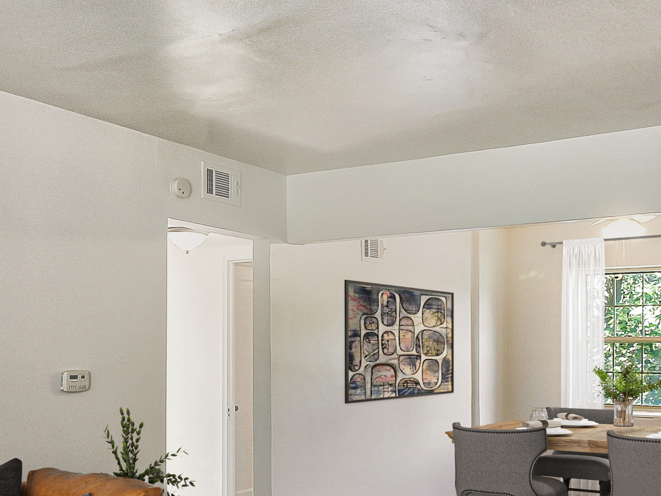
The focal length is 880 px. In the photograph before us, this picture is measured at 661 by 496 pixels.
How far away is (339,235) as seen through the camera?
17.3 feet

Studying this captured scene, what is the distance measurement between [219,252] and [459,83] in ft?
10.0

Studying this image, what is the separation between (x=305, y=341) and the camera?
5.43m

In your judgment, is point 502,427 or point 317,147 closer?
point 317,147

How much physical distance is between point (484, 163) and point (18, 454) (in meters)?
2.72

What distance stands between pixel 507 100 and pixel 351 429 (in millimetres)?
2725

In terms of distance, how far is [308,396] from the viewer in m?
5.42

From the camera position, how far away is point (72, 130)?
4.17m

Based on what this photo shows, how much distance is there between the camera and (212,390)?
6305 mm

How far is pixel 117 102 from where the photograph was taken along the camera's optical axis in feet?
13.1

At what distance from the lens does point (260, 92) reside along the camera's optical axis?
3.79m

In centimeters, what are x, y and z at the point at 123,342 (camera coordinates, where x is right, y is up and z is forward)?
(-100, -47, 427)

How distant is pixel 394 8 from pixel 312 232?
2.59 m

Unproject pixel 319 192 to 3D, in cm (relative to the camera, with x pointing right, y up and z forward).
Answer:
(-6, 31, 534)

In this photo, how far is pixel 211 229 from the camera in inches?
194

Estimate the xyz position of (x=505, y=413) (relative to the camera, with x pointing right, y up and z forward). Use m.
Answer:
(1.59, -1.51, 7.81)

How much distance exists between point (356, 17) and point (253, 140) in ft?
5.61

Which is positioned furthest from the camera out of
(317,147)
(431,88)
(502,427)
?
(502,427)

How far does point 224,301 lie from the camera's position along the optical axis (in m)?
6.32

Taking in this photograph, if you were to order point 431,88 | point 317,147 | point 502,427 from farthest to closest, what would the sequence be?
point 502,427, point 317,147, point 431,88

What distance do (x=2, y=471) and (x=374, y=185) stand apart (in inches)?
104

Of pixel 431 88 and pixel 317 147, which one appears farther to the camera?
pixel 317 147
